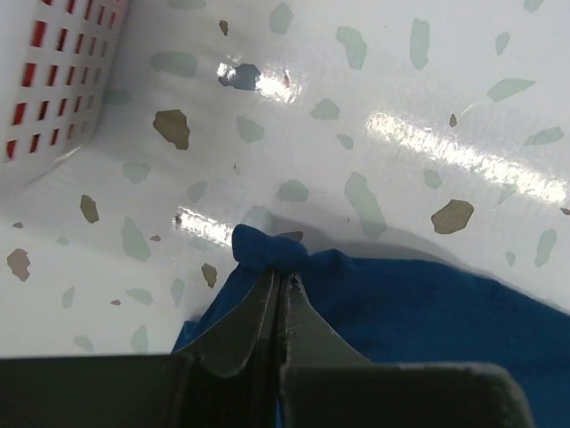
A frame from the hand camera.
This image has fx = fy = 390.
1. i need the depth for the surface at column 565, row 276
17.2 cm
2. how far apart the surface at column 331, row 202 and the surface at column 471, row 354
10.3 cm
3. Estimate the camera's range to the surface at column 37, row 44.
10.2 cm
4. distance from the surface at column 81, row 274 to the surface at column 367, row 26?
17.8 cm
5. Depth of the surface at column 331, row 202 from the viewer?
17.7 cm
6. how far away is the surface at column 81, row 274 from the camera in this shot
20.1 cm
7. Is the surface at column 260, row 0 at less than 6 cm from the camera? Yes or no?
no
